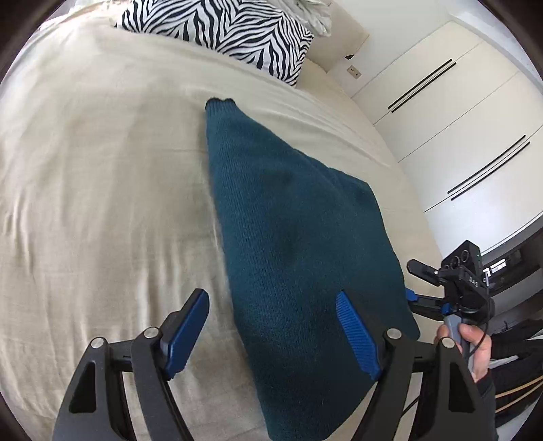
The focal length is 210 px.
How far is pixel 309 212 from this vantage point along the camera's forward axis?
183 mm

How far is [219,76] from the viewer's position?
0.281 meters

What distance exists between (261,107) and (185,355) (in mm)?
343

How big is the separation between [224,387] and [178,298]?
0.066 metres

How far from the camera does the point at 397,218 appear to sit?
44.4cm

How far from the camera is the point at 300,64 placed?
18.64 inches

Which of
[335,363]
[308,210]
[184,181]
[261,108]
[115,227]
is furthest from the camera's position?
[261,108]

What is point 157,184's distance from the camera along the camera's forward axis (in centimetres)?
14.2

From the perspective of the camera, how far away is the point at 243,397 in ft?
0.351

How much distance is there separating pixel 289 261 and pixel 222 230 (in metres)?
0.055

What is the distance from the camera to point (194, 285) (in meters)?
0.128

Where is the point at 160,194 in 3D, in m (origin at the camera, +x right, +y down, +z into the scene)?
(-0.084, -0.029, 0.141)

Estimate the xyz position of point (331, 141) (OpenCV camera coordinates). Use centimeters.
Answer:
(12.7, -19.3, 39.1)

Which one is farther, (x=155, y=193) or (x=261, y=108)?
(x=261, y=108)

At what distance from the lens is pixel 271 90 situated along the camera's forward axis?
1.206 ft

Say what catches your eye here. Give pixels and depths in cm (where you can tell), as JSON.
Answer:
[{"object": "white wardrobe doors", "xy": [468, 135]}, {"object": "folded teal sweater", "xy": [291, 237], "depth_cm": 16.0}, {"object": "zebra pillow", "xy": [230, 30]}, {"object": "cream bed", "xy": [101, 189], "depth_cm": 11.1}]

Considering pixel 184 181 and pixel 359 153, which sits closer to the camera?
pixel 184 181

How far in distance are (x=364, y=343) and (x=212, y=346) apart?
93 millimetres
